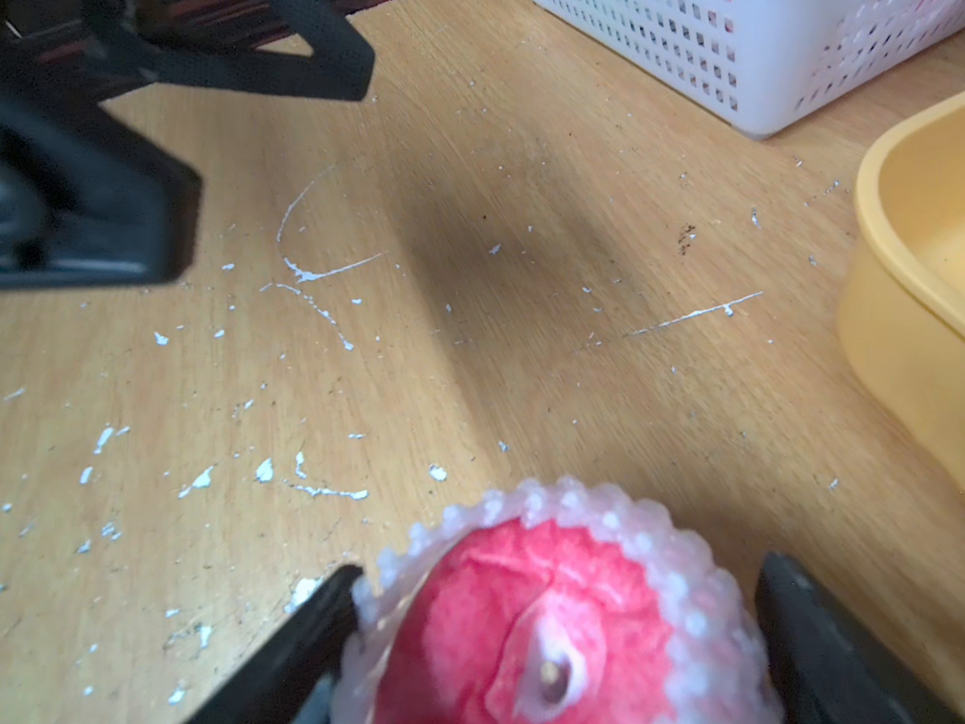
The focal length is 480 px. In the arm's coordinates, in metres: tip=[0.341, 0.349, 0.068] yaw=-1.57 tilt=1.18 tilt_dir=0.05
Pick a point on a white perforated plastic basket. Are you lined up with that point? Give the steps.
White perforated plastic basket: pixel (764, 12)
Spot straight below the gripper: (557, 584)
Gap right in the image ~ 0.088 m
Gap up in the image ~ 0.199 m
Image right, in the arm's axes = (cos(yaw), sin(yaw)) = (cos(-1.57), sin(-1.57)) = (0.001, -1.000)
Image up, in the arm's axes = (-sin(yaw), cos(yaw)) = (1.000, 0.001)
Move = gap right * image right + gap up * image up = 0.088 * (0.001, -1.000) + 0.199 * (1.000, 0.001) = (0.199, -0.088) m
Target = tip + move = (0.341, 0.349) + (0.199, -0.088) = (0.540, 0.261) m
Distance to move = sqrt(0.199**2 + (-0.088)**2) = 0.218 m
Lined up (within 0.02 m)? 0.218 >= 0.02, so no
